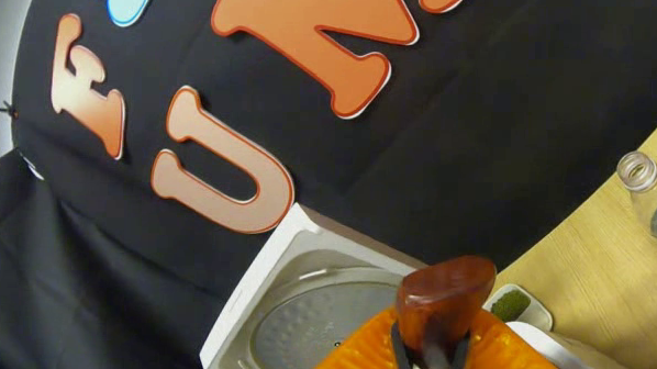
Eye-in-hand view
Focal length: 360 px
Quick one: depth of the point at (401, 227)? ~64.7 centimeters
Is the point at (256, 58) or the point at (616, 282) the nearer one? the point at (616, 282)
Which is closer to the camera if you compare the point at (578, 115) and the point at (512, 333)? the point at (512, 333)
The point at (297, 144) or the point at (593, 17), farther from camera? the point at (297, 144)
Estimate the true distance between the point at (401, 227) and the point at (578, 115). ~39.1 centimeters
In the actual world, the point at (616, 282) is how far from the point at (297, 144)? ~54.4 centimeters
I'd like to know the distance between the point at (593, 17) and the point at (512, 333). ~54.2 centimeters
